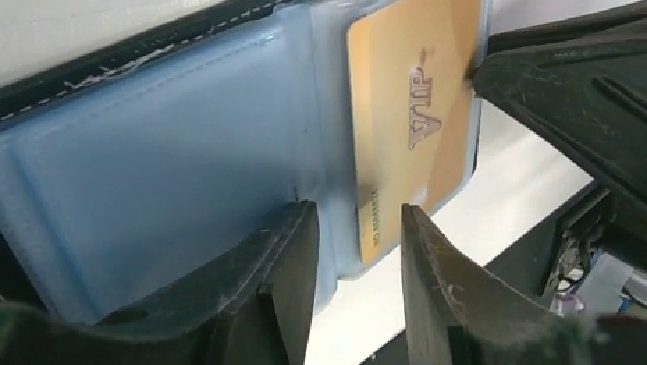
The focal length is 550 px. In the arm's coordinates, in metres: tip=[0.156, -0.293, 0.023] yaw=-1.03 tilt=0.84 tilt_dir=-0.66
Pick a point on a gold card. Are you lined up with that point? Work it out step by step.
Gold card: at (419, 112)
Spot straight below the gripper: (336, 196)
Gap right in the picture ≈ 0.032 m
Gap up in the picture ≈ 0.016 m
Picture right, in the arm's axes = (cos(yaw), sin(yaw)) = (cos(-1.03), sin(-1.03)) = (0.515, -0.857)
Picture up, in the arm's axes = (-sin(yaw), cos(yaw)) = (0.857, 0.515)
Move = gap right × picture right + gap up × picture up = 0.032 × (0.515, -0.857) + 0.016 × (0.857, 0.515) = (0.030, -0.019) m
New position = tip + move = (0.156, -0.293) + (0.030, -0.019) = (0.186, -0.312) m
Length of the move = √(0.030² + (-0.019)²) = 0.036 m
Lined up (within 0.02 m)? 0.036 ≥ 0.02, so no
